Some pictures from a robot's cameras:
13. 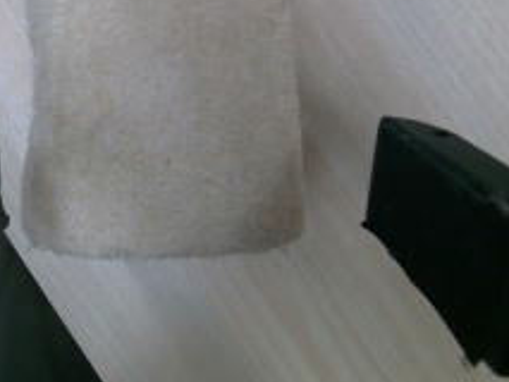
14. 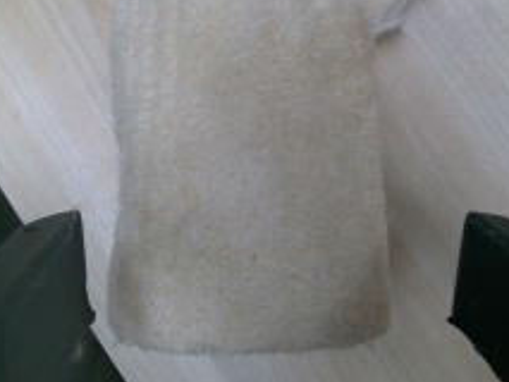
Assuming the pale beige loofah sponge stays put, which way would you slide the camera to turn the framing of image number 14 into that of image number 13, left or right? right
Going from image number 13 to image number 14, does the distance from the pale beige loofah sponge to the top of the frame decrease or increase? increase
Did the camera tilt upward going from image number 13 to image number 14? yes
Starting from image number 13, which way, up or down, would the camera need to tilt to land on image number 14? up
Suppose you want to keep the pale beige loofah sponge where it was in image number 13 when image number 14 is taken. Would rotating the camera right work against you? no
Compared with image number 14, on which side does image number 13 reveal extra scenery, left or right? right
